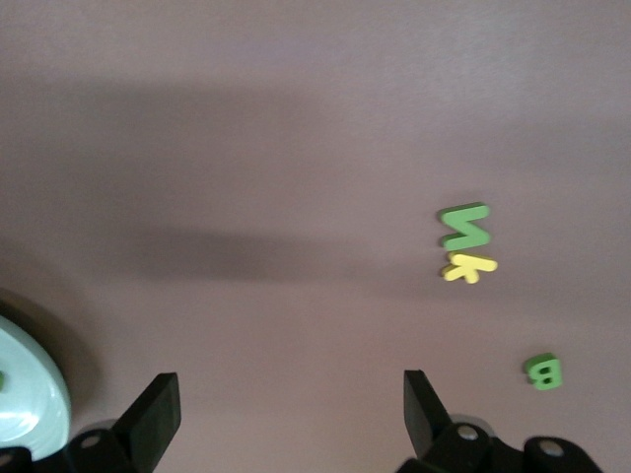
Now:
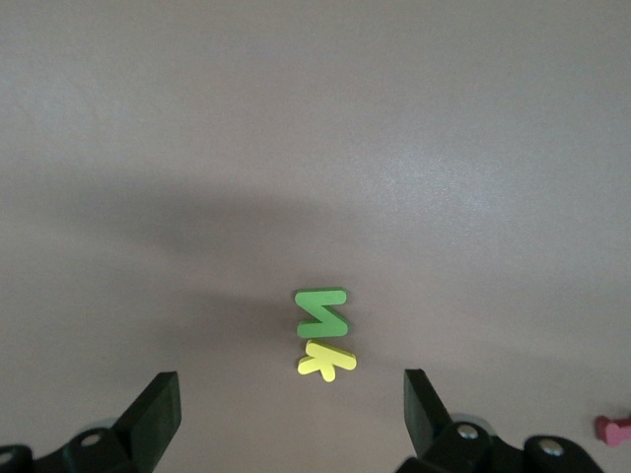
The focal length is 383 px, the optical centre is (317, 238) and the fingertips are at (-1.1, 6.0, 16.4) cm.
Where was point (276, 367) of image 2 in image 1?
[424, 278]
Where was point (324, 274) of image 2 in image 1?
[466, 191]
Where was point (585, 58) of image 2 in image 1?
out of view
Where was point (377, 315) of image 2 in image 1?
[515, 223]
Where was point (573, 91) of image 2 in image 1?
out of view
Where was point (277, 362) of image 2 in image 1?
[424, 274]
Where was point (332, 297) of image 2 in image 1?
[476, 212]
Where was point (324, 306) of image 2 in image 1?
[469, 221]
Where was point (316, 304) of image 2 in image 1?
[461, 221]
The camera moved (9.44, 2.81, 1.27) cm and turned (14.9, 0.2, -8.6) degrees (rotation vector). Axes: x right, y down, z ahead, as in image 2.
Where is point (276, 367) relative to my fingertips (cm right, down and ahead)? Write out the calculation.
Match in image 1: (424, 278)
Lens distortion: small
Corrected for the turn = (424, 278) rotated by (-14.9, -0.2, 8.6) degrees = (414, 401)
Disparity in x = 414 − 276 = 138 px
Pixels from centre = 414 − 317 = 97 px
Depth = (focal length × move right − pixels from centre × move ahead) ÷ disparity = (383 × 9.44 − 97 × 1.27) ÷ 138 = (3615.52 − 123.19) ÷ 138 = 3492.33 ÷ 138 = 25.3 cm
Right of the camera = (x − centre x) × depth ÷ focal length = (276 − 317) × 25.3 ÷ 383 = -2.7 cm
Down from the camera = (y − centre y) × depth ÷ focal length = (367 − 238) × 25.3 ÷ 383 = 8.5 cm
Offset = (right, down, depth) − fingertips = (-2.7, 8.5, 25.3) − (-1.1, 6.0, 16.4) = (-1.6, 2.5, 8.9) cm
Would the fingertips close on that exact spot? no
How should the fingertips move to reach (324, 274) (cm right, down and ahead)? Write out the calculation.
Match in image 1: (466, 191)
Lens distortion: small
Corrected for the turn = (466, 191) rotated by (-14.9, -0.2, 8.6) degrees = (464, 314)
Disparity in x = 464 − 324 = 140 px
Pixels from centre = 464 − 317 = 147 px
Depth = (focal length × move right − pixels from centre × move ahead) ÷ disparity = (383 × 9.44 − 147 × 1.27) ÷ 140 = (3615.52 − 186.69) ÷ 140 = 3428.83 ÷ 140 = 24.5 cm
Right of the camera = (x − centre x) × depth ÷ focal length = (324 − 317) × 24.5 ÷ 383 = 0.4 cm
Down from the camera = (y − centre y) × depth ÷ focal length = (274 − 238) × 24.5 ÷ 383 = 2.3 cm
Offset = (right, down, depth) − fingertips = (0.4, 2.3, 24.5) − (-1.1, 6.0, 16.4) = (1.5, -3.7, 8.1) cm
Would the fingertips close on that exact spot? no
